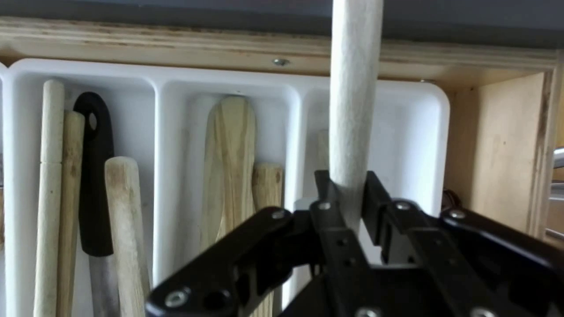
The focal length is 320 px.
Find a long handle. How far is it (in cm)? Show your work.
Position in the image: (357, 14)
Opposite edges: (329, 114), (372, 116)
Apparent size = sqrt((372 - 329)**2 + (116 - 114)**2) = 43 px
Actual size ~ 1.8 cm
Depth = focal length * actual size / apparent size = 320 * 1.8 / 43 = 13.4 cm
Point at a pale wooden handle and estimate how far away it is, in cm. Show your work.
Position in the image: (122, 170)
Opposite edges: (112, 238), (142, 235)
Apparent size = sqrt((142 - 112)**2 + (238 - 235)**2) = 30 px
Actual size ~ 2.1 cm
Depth = focal length * actual size / apparent size = 320 * 2.1 / 30 = 22.4 cm
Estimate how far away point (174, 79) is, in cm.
20.8
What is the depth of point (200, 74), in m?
0.207
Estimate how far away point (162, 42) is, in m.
0.166
